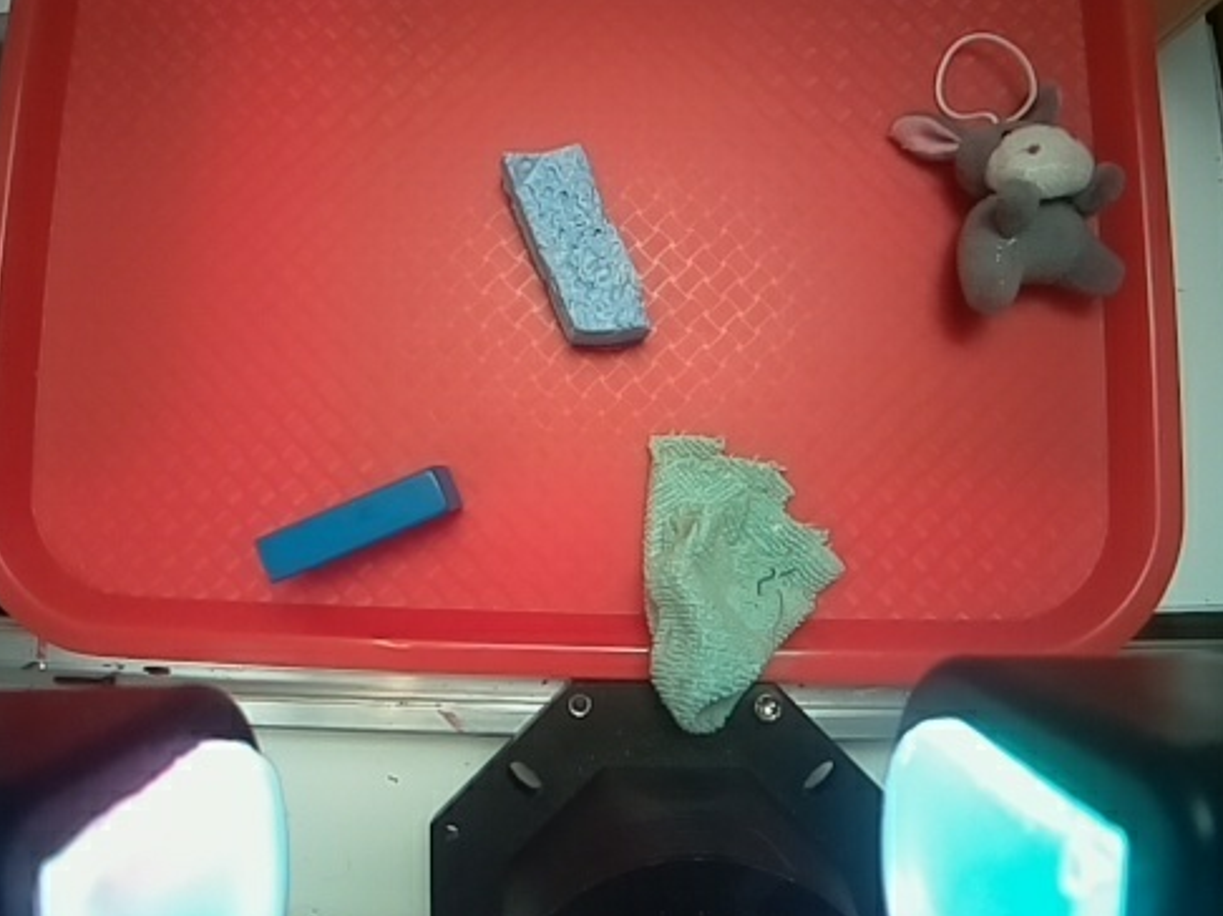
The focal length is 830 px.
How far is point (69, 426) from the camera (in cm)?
29.2
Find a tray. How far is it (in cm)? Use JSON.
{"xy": [3, 328], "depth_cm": 28.2}
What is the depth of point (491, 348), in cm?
29.0
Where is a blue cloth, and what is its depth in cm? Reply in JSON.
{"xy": [725, 575], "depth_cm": 26.8}
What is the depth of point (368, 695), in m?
0.282
